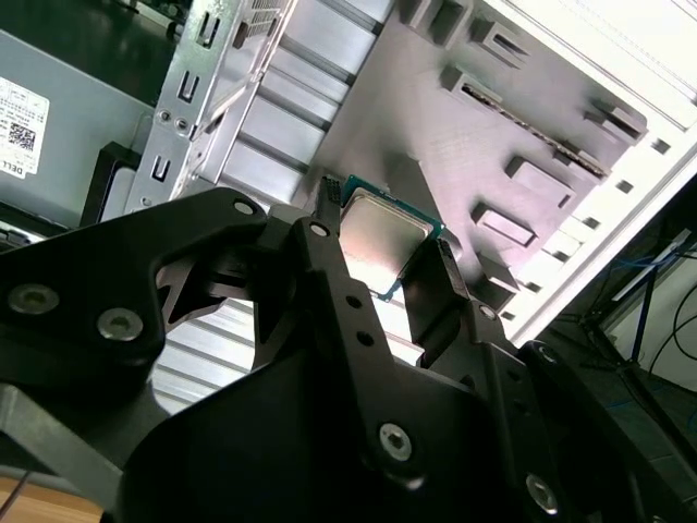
In this photo, of point (106,286) and the cpu @ (382,231), the more distant one is the cpu @ (382,231).
In this photo, of point (422,309) and point (338,44), the more distant one is point (338,44).
In this photo, of point (195,58) and point (261,398), the more distant one is point (195,58).
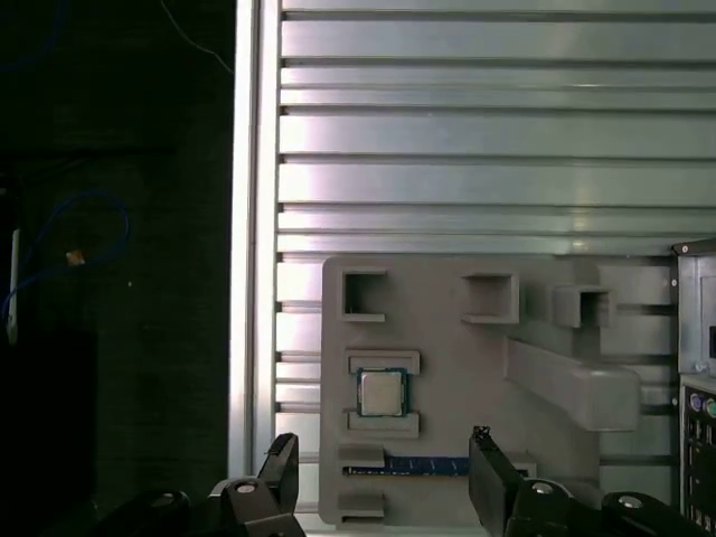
In this photo, of point (171,170) and point (599,247), the more distant one is point (171,170).
In this photo, of point (492,492) and the blue-edged strip @ (423,465), the more distant one is the blue-edged strip @ (423,465).
In this photo, of the cpu @ (380,393) and point (122,119), the more distant one is point (122,119).
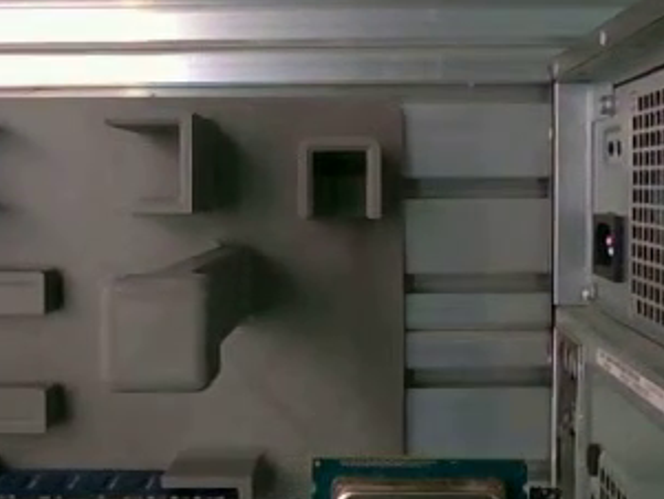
In this photo, of point (629,182) and point (124,294), the more distant one is point (629,182).
